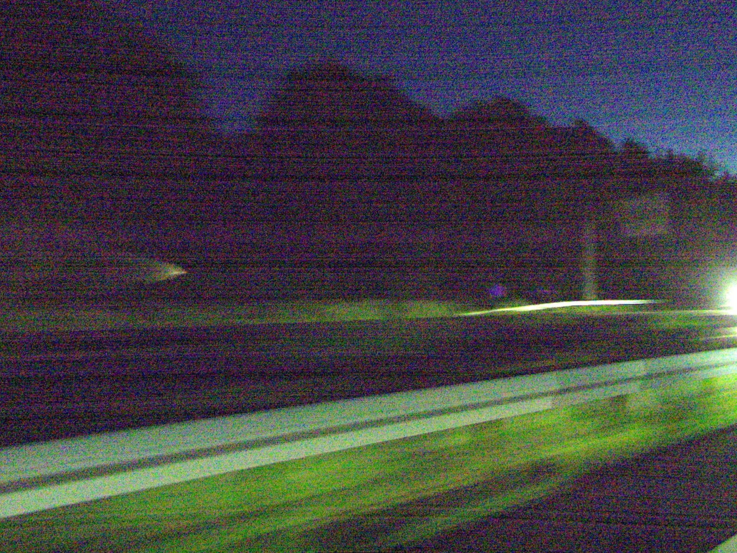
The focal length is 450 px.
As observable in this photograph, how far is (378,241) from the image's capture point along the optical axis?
31807 mm

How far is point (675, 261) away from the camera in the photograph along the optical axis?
168ft

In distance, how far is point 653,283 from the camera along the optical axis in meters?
48.9

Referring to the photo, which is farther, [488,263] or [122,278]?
[488,263]

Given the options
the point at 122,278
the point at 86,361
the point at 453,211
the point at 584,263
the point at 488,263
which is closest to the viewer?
the point at 86,361

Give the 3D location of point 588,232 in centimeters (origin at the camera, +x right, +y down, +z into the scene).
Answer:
(1910, -365, 3950)

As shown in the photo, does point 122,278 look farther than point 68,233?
Yes

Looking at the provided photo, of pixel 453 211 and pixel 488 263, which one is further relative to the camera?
pixel 488 263

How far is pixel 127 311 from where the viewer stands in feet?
69.2

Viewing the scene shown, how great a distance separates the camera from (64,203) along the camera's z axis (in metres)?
21.5

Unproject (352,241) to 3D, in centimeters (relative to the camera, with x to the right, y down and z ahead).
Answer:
(-112, -227, 3088)

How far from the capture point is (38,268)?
21294 millimetres

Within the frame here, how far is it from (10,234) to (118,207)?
5115mm

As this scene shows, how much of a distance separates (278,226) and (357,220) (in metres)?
5.12

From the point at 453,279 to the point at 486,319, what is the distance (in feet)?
35.4

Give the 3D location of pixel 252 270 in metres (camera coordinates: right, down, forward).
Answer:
(-6.79, -0.33, 26.48)

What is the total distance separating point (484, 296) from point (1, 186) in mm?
29313

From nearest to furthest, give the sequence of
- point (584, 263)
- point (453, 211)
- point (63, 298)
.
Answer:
point (63, 298), point (453, 211), point (584, 263)

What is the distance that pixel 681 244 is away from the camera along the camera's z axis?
51.2 meters

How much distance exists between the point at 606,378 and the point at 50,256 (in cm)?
2447

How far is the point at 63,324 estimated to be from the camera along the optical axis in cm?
1801

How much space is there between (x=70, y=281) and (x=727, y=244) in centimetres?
6917

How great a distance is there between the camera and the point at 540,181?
117 ft
